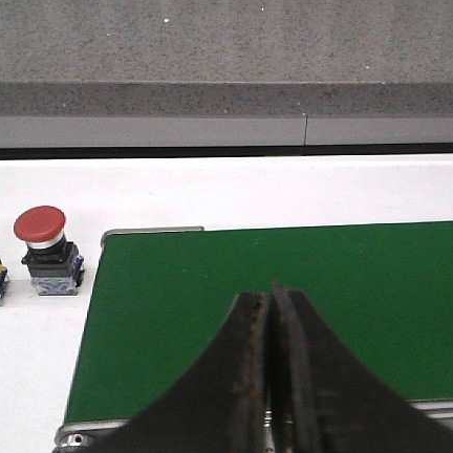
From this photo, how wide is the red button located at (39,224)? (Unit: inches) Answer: Somewhere near 1.5 in.
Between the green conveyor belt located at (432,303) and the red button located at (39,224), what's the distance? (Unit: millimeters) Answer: Around 300 mm, point to point.
